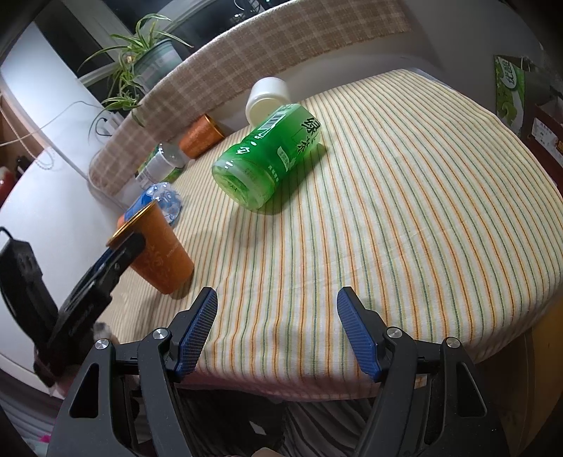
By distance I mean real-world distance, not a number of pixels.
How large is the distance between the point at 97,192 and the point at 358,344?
79.0 centimetres

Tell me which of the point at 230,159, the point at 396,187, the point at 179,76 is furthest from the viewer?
the point at 179,76

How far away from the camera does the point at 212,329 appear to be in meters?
0.168

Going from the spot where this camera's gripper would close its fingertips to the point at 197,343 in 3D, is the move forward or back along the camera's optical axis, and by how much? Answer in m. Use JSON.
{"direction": "back", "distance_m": 0.049}

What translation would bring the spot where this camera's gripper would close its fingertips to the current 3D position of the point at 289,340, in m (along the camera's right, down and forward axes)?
(0.007, 0.035, 0.003)

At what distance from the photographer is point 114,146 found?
0.419m

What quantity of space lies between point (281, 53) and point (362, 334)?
17.05 inches

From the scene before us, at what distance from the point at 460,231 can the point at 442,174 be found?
0.056m

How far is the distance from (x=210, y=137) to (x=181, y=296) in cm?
31.2

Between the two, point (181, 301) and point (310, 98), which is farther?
point (310, 98)

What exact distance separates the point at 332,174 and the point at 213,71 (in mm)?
331

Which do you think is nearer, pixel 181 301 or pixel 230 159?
pixel 230 159

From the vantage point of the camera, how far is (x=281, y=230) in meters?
0.193

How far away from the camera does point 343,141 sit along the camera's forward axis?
220 millimetres

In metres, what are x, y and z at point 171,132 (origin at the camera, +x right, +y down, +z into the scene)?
(-0.244, -0.233, 0.417)

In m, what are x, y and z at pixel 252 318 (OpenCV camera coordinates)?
(-0.019, 0.066, 0.157)

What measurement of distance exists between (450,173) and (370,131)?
10.8cm

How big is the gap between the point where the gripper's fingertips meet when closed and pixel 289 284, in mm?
31

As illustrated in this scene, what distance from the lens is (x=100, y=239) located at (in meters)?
0.509

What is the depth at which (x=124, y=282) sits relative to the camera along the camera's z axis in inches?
12.05

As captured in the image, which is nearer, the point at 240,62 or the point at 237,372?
the point at 237,372

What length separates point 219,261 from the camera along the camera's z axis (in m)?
0.211

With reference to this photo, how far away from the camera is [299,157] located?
0.718 feet

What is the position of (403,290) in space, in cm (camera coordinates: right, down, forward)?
(7.8, 3.5, 11.4)

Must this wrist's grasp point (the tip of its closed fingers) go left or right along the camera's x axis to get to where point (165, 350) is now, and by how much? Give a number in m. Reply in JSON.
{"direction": "left", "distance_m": 0.043}

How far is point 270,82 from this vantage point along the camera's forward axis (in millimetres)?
287

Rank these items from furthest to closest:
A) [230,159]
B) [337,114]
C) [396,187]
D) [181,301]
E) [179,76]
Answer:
[179,76]
[337,114]
[181,301]
[230,159]
[396,187]
